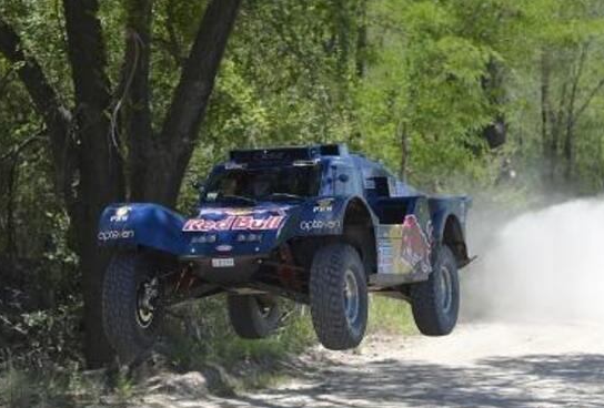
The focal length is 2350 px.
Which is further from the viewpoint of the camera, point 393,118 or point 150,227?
point 393,118

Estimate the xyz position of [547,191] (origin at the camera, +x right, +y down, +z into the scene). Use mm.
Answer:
(8071, -419, 77206)

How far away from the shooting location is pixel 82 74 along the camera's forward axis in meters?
27.0

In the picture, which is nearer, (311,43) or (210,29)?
(210,29)

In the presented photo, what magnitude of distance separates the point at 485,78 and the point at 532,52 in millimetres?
1742

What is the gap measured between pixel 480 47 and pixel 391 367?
13.1 meters

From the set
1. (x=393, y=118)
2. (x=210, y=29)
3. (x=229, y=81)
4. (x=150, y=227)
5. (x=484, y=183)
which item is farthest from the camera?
(x=484, y=183)

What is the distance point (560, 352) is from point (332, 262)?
65.5 feet

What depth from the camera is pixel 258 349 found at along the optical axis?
3404 centimetres

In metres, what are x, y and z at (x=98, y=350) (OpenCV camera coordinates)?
(-2.39, 1.72, 27.61)

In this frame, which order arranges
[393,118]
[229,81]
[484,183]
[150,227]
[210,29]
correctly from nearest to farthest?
[150,227], [210,29], [229,81], [393,118], [484,183]

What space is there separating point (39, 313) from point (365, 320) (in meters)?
8.89

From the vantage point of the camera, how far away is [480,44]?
4814 cm

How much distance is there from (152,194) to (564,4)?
3037 cm

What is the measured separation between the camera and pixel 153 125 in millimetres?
30418

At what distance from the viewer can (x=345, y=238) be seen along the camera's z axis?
21.2m

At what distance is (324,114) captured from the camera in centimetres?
3522

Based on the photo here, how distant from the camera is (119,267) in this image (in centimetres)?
2032

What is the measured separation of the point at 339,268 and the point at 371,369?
52.8 feet

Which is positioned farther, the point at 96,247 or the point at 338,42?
the point at 338,42

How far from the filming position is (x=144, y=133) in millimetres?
27261

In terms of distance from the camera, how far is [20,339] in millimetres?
28926

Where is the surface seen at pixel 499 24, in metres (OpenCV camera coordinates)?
(4.12, -3.75, 49.23)
